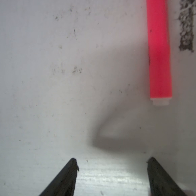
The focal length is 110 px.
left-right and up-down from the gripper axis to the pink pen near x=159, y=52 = 34 mm right and 79 mm up
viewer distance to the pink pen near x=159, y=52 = 80 mm
